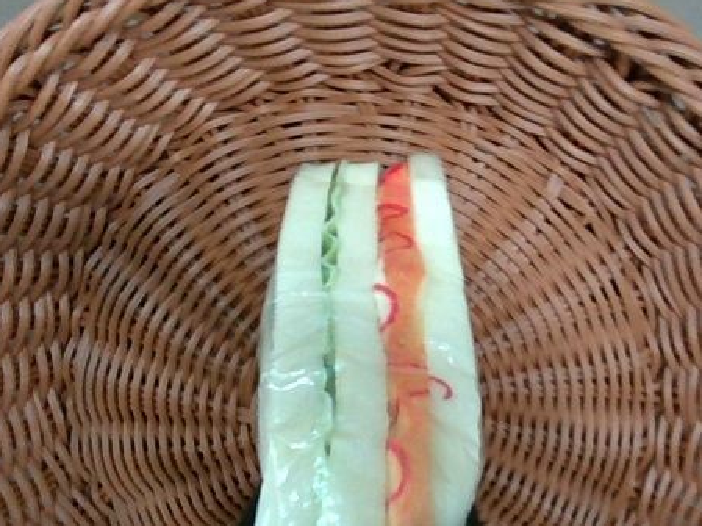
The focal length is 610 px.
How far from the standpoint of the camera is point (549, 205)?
0.683 ft

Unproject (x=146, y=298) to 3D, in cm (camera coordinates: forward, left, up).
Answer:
(22.4, 7.2, -1.3)

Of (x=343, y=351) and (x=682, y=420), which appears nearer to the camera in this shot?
(x=343, y=351)

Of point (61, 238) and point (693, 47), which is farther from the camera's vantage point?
point (61, 238)

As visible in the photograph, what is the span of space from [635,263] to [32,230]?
0.203 m

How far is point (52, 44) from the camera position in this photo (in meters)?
0.174

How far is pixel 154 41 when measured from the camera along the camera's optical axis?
0.185 meters

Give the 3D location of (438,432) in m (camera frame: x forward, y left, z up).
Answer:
(0.132, -0.020, -0.038)

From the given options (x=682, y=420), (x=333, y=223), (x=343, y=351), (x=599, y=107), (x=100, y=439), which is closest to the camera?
(x=343, y=351)

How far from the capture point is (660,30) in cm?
15.9

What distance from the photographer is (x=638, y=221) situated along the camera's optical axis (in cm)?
19.9

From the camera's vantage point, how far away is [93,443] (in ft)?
0.748

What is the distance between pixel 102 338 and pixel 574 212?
0.571 ft

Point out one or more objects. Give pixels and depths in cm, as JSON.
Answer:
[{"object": "basket", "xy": [660, 323], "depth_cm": 20.4}, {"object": "sandwich", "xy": [363, 432], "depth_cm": 13.0}]

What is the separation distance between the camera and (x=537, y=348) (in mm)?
212

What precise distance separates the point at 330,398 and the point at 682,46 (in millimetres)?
131

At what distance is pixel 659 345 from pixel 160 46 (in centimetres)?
19.0

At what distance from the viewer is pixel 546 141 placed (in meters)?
0.205
